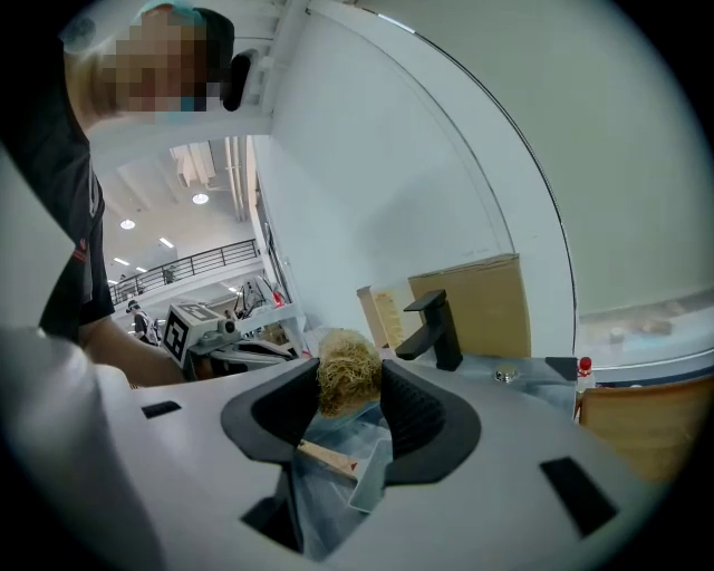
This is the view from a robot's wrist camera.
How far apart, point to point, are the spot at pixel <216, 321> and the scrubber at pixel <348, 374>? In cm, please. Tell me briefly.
They're about 22.9 cm apart.
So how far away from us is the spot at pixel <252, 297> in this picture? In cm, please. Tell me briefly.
The camera is 150.3 cm from the spot at pixel <252, 297>.
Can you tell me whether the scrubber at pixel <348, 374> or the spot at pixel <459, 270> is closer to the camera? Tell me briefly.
Pretty sure it's the scrubber at pixel <348, 374>.
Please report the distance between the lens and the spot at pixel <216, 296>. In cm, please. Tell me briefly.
The spot at pixel <216, 296> sits about 537.4 cm away.
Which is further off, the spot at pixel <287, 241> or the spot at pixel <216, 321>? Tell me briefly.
I think the spot at pixel <287, 241>.
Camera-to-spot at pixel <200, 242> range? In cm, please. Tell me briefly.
Estimated at 482.9 cm.
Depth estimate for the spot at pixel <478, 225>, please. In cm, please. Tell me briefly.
The depth is 29.5 cm.
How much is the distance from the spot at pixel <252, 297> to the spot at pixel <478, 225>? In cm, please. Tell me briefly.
176.1 cm
